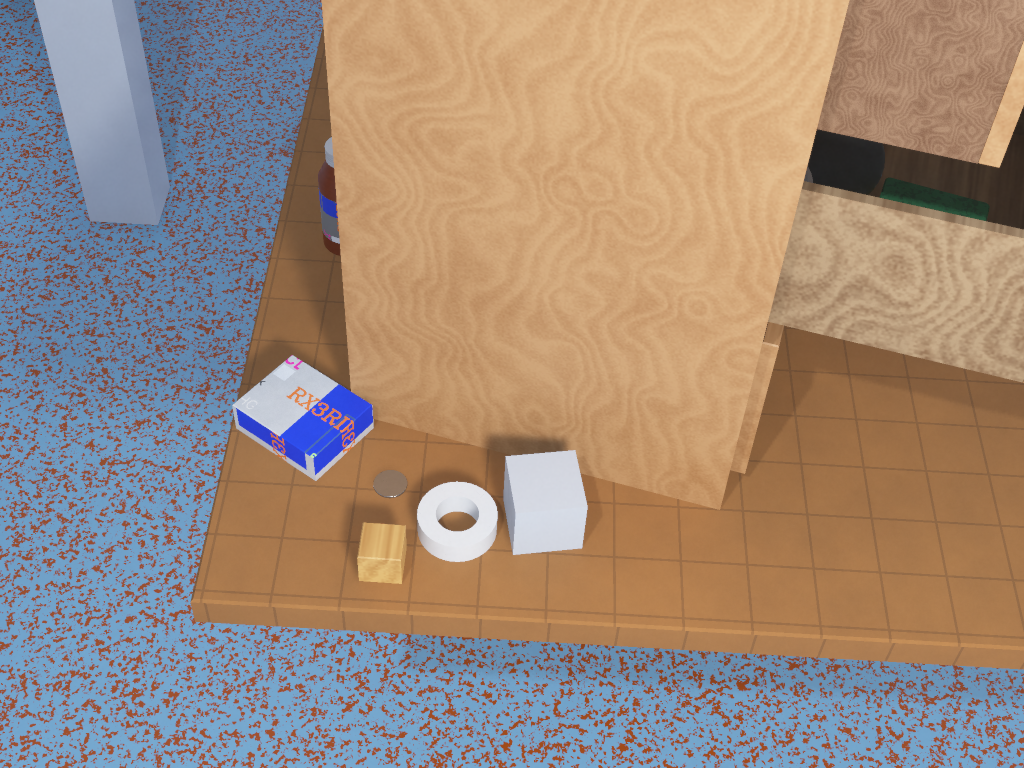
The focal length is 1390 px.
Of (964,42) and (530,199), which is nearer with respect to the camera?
(964,42)

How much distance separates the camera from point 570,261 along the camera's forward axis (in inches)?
36.05

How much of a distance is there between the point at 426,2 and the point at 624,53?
11.9cm

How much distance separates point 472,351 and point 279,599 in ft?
0.74

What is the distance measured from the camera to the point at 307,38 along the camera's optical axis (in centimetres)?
285.8

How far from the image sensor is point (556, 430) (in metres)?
1.05

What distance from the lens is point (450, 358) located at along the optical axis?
3.356 feet

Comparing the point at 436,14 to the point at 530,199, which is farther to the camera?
the point at 530,199

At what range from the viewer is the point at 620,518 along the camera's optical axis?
1049 millimetres

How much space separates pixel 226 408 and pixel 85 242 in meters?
0.47

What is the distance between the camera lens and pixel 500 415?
3.457 ft

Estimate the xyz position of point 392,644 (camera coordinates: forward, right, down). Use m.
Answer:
(1.930, -0.166, 0.362)

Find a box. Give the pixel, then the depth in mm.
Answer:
[303,417], 1064 mm

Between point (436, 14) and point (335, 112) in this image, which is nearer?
point (436, 14)

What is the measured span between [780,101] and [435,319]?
1.049 feet

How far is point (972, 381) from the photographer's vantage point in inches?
45.48

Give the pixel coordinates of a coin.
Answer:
(390, 484)

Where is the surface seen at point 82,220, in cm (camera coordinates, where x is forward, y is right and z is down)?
(247.3, -76.4, -29.1)

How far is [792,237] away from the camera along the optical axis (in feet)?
2.89
